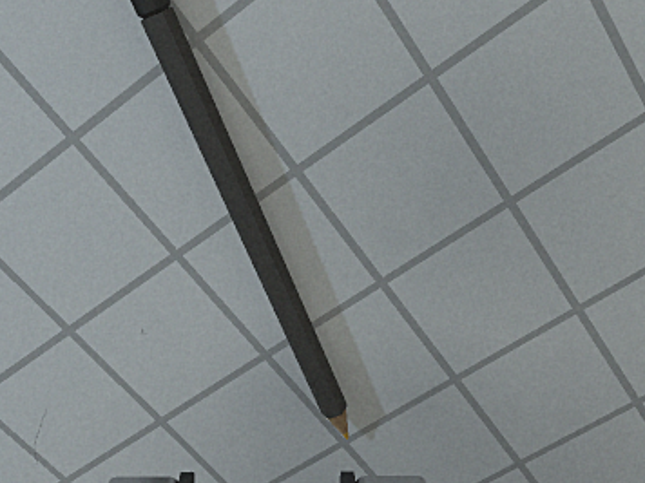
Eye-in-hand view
Query: In this picture, how far from the camera is the pencil at pixel <229, 174> (centimeters)?
Result: 16.2
Query: What depth does the camera see the spot at <133, 393> at (centimeters)?
Result: 19.4
Query: Less than 23 cm from the camera: is that where the spot at <539, 104> is?
Result: Yep.
Query: From the camera's point of view, how much farther is the spot at <531, 369> than the spot at <270, 183> (centimeters)?
Result: 2.6
Query: Where along the depth axis is the spot at <118, 178>, counting from the camera (centimeters)?
Result: 16.8
Query: the spot at <453, 456> or the spot at <624, 143> nearer to camera
Result: spot at <624, 143>
Query: Any idea how far the spot at <531, 369> is from the spot at <133, 393> (centimeters)?
Result: 11.3
